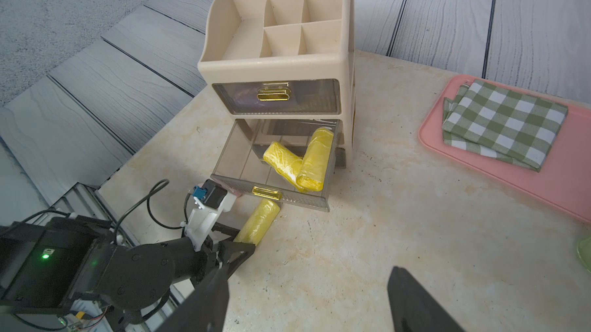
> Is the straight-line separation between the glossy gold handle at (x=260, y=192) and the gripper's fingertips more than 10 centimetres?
yes
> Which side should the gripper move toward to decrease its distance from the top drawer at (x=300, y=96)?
left
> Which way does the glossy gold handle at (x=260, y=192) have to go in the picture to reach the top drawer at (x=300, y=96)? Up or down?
up
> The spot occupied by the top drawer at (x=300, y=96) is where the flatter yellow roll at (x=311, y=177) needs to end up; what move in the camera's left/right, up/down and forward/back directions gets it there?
left by 1.6 centimetres, up by 10.9 centimetres and forward by 0.5 centimetres
